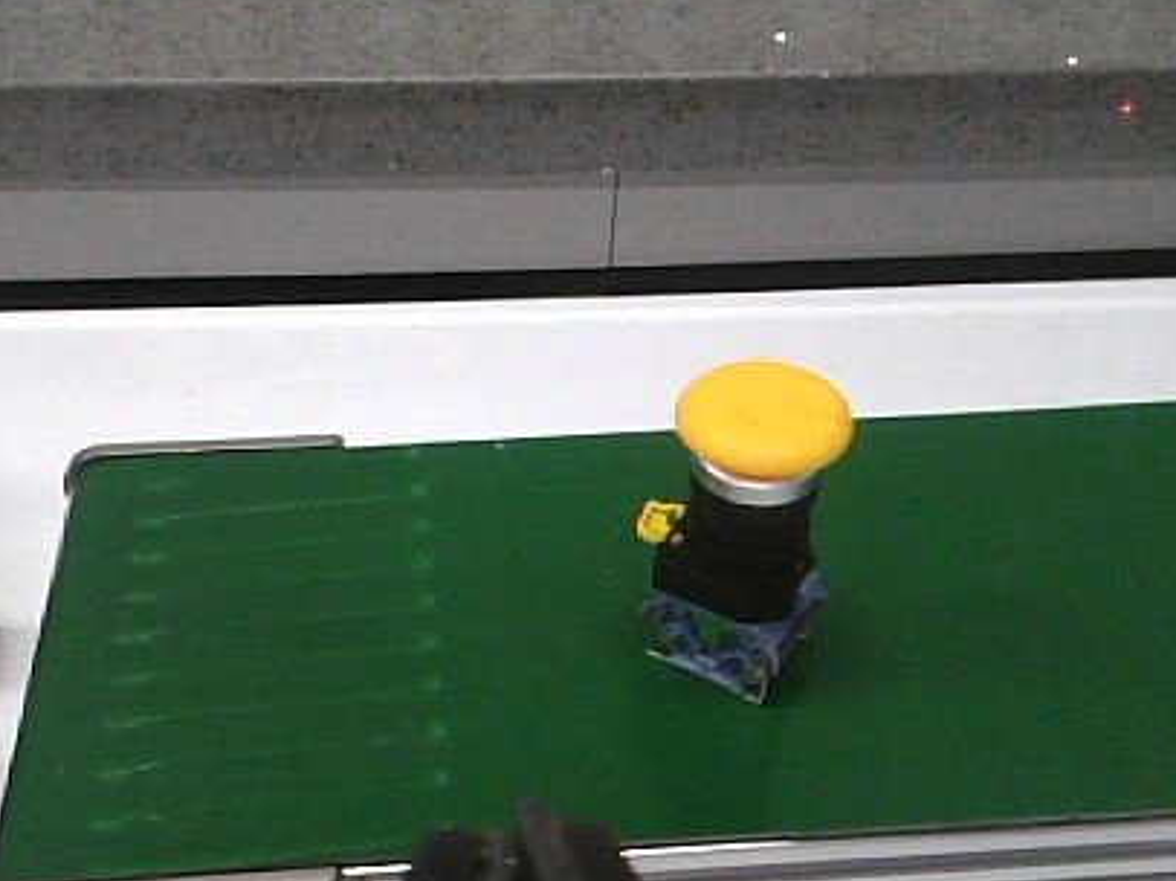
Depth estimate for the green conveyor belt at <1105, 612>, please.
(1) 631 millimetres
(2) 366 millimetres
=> (2)
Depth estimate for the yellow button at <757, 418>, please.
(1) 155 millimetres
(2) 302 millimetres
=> (2)
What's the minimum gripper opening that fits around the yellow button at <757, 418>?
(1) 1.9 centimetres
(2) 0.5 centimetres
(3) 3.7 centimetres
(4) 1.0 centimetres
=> (3)
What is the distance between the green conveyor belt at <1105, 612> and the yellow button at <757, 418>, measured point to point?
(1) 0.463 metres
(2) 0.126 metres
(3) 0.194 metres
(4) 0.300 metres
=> (2)
